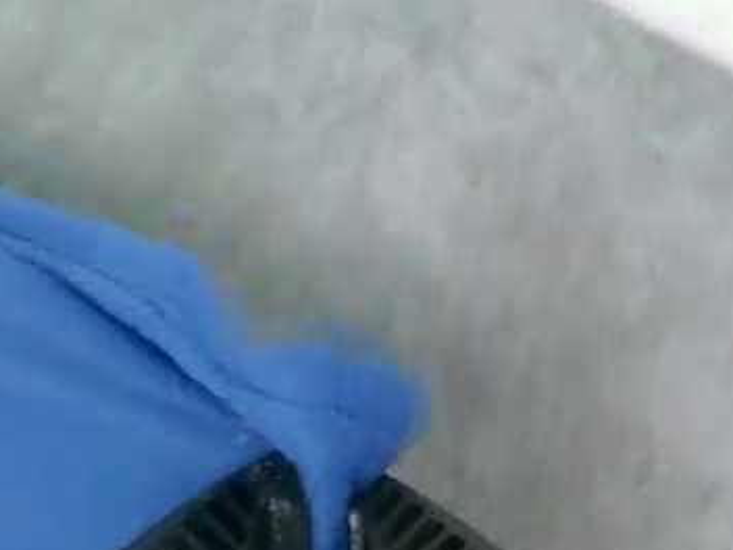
Query: Find the distance between the spot at pixel (x=573, y=13) and the camera. (in cm)
Result: 31.0
Query: Camera distance of the spot at pixel (x=307, y=238)? (in cm)
Result: 25.2
Query: What distance separates the spot at pixel (x=607, y=13) from the camera? (in cm)
Result: 31.5
Query: Find the depth of the spot at pixel (x=590, y=107). (in cm)
Result: 30.0
Query: Find the depth of the spot at pixel (x=17, y=46). (in cm)
Result: 24.0
Query: Depth estimate for the spot at pixel (x=490, y=380), please. (in cm)
Result: 25.9
Query: From where this photo was taken, how far away is the spot at pixel (x=430, y=394)? (in cm)
Result: 25.0
Query: The spot at pixel (x=17, y=46) and the spot at pixel (x=430, y=394): distance? (in cm)
Result: 13.8
